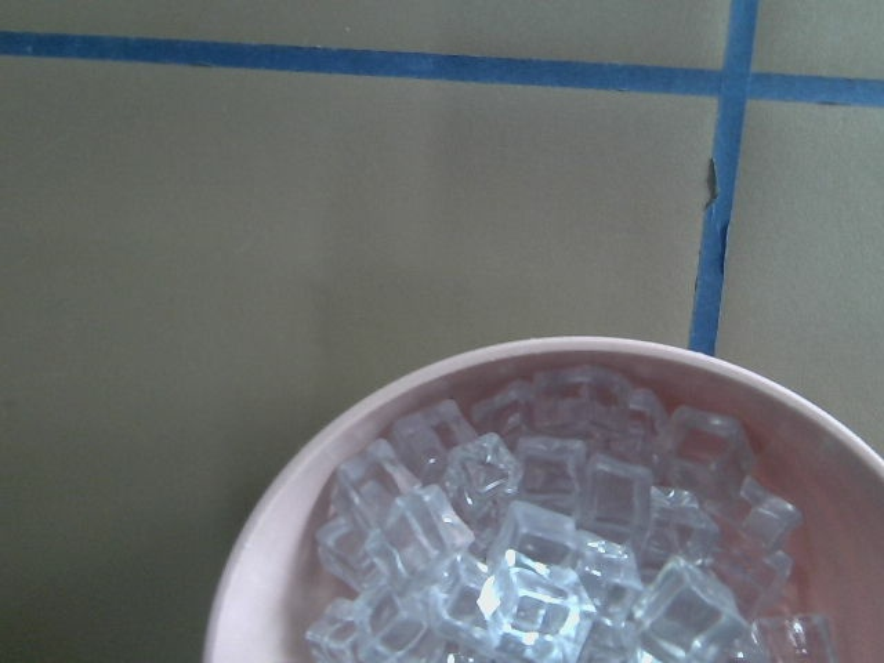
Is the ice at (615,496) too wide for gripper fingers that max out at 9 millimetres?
yes
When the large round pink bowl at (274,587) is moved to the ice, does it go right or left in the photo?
right
